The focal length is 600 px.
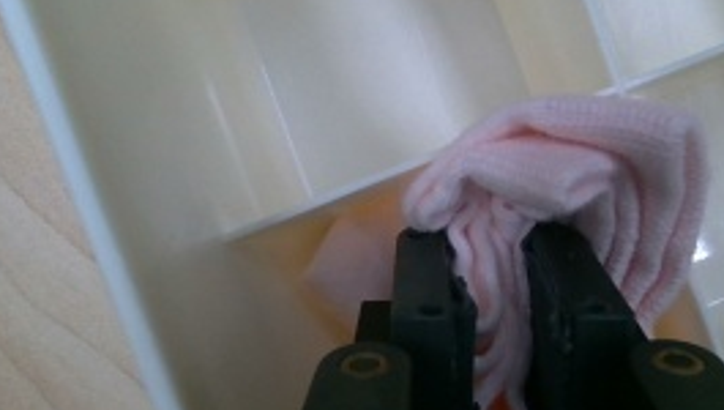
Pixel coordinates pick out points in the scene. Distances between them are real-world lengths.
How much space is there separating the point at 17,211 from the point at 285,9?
0.256 feet

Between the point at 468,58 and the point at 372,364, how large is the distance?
90 mm

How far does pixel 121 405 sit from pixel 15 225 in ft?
0.160

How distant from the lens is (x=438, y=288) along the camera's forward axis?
7.8 centimetres

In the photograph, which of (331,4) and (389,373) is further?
(331,4)

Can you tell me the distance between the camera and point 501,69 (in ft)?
0.447

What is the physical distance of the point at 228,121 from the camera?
0.469 ft

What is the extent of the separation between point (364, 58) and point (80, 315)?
3.50 inches

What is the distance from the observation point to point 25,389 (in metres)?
0.146

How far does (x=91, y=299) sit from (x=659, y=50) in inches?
5.69

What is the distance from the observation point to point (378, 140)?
13.9cm

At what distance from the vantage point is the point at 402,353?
0.224ft

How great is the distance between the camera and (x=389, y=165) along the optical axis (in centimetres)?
13.9

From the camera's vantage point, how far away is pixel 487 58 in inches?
5.39

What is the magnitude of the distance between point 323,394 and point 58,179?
0.362 feet

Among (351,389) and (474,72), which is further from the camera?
(474,72)

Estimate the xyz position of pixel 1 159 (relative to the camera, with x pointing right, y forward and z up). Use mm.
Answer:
(-83, 149, 10)

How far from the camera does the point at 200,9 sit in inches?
5.64

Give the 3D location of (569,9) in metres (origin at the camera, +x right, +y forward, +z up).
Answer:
(0.048, 0.135, 0.045)

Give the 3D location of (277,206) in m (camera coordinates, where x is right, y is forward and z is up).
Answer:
(-0.019, 0.141, 0.000)
